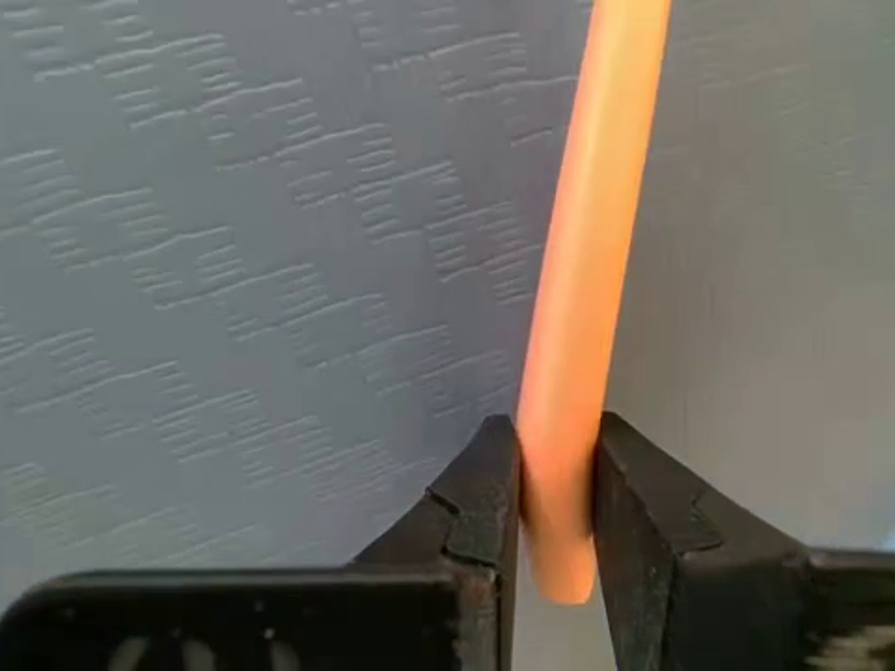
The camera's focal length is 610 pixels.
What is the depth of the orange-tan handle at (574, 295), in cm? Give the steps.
Real size ≈ 1.1 cm
Edges: (539, 291), (617, 302)
Apparent size = sqrt((617 - 539)^2 + (302 - 291)^2) = 79 px
Depth = focal length * real size / apparent size = 610 * 1.1 / 79 = 8.5 cm
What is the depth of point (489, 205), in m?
0.099
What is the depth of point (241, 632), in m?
0.035
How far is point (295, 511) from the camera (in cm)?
10.9
